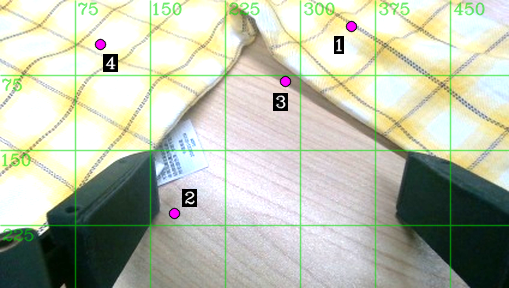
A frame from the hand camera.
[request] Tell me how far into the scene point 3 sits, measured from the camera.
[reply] 125 mm.
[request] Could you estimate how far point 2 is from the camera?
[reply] 96 mm.
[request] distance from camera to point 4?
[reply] 136 mm.
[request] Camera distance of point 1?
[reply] 127 mm.
